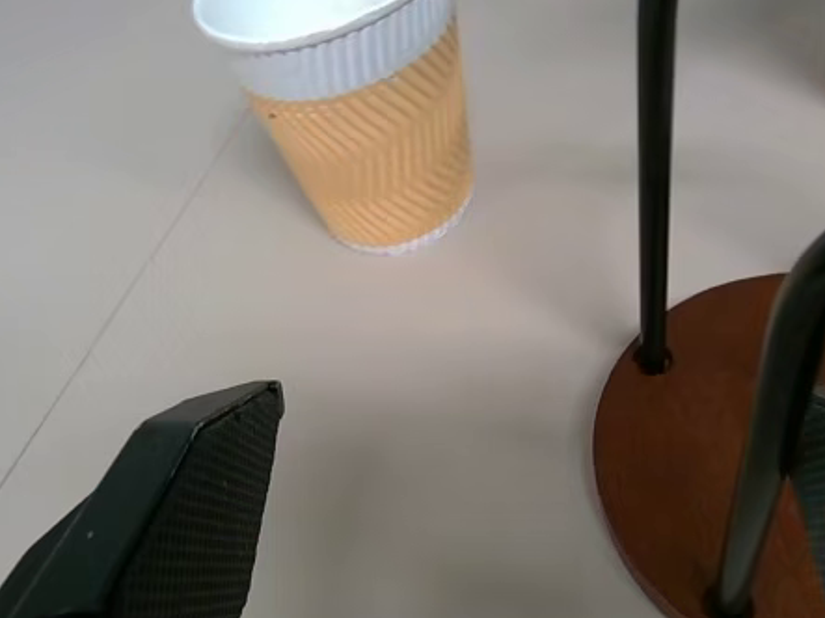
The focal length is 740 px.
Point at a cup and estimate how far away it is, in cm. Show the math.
Pixel: (345, 94)
Endpoints: (245, 89), (460, 70)
Apparent size = sqrt((460 - 245)^2 + (89 - 70)^2) = 216 px
True size ≈ 6.3 cm
Distance = focal length * true size / apparent size = 740 * 6.3 / 216 = 21.6 cm
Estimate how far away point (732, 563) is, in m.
0.129
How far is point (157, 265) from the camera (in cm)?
28.1
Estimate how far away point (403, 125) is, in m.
0.216
